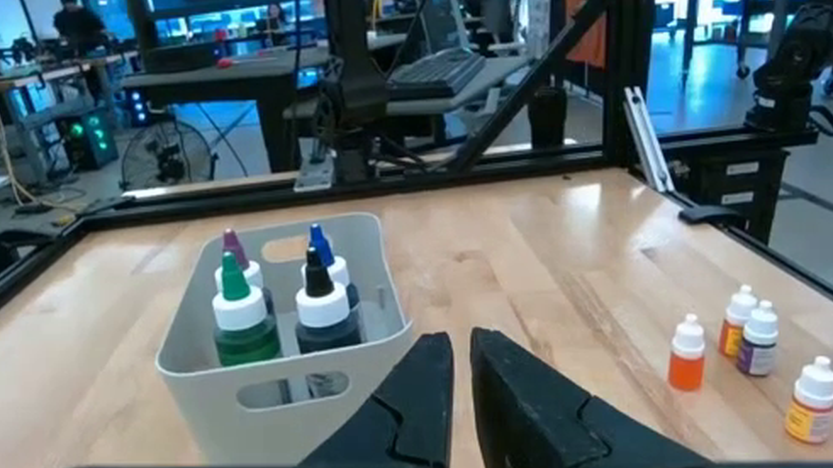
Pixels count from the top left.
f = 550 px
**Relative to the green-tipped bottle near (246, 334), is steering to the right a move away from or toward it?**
Away from.

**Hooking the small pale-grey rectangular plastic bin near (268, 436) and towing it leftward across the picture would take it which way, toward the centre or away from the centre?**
Away from the centre.

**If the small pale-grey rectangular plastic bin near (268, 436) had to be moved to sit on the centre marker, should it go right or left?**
Right.

